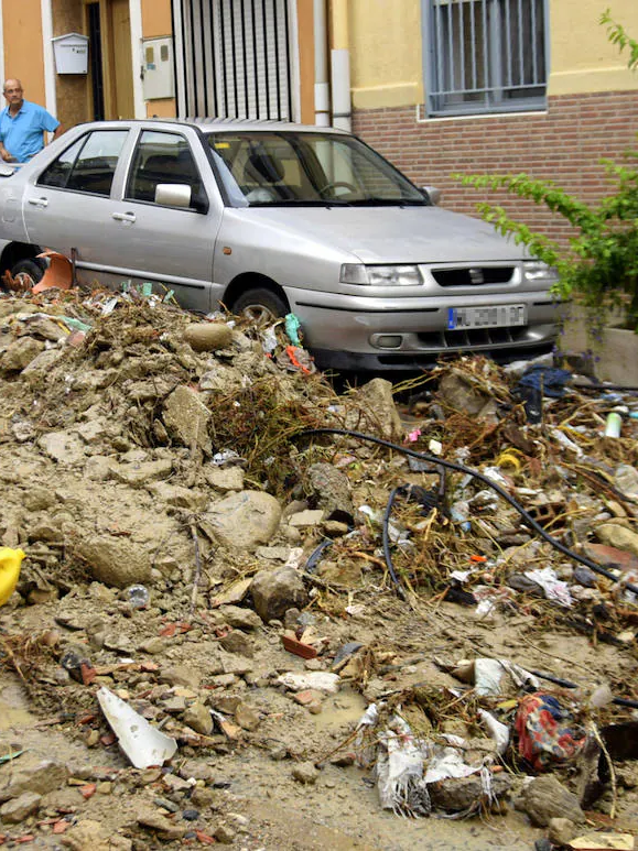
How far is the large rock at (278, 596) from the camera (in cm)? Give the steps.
Edges: (251, 600), (304, 583)
Actual size ≈ 20.8 cm
Size in pixels = √((304 - 251)² + (600 - 583)²) = 56 px
Focal length ≈ 1430 px
Distance from the camera = focal length × actual size / size in pixels = 1430 × 20.8 / 56 = 531.1 cm
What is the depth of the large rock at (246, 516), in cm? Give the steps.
Edges: (201, 519), (280, 519)
Actual size ≈ 33.5 cm
Size in pixels = 280 - 201 = 79 px
Distance from the camera = focal length × actual size / size in pixels = 1430 × 33.5 / 79 = 606.4 cm
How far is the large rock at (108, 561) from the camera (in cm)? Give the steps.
Edges: (76, 552), (151, 565)
Actual size ≈ 29.4 cm
Size in pixels = √((151 - 76)² + (565 - 552)²) = 76 px
Distance from the camera = focal length × actual size / size in pixels = 1430 × 29.4 / 76 = 553.2 cm
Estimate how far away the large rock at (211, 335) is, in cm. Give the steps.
Edges: (183, 337), (233, 337)
Actual size ≈ 27.2 cm
Size in pixels = 233 - 183 = 50 px
Distance from the camera = focal length × actual size / size in pixels = 1430 × 27.2 / 50 = 777.9 cm
